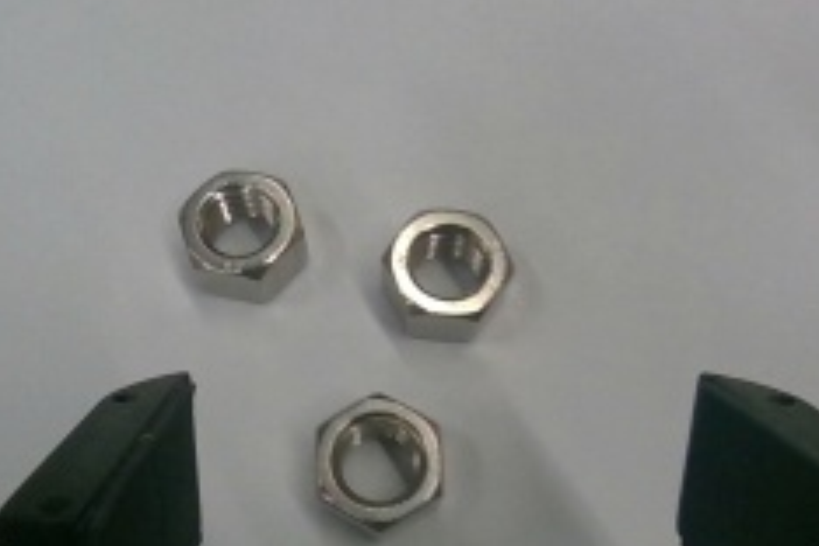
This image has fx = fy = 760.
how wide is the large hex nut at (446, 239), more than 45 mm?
no
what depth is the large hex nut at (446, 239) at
13.8 cm
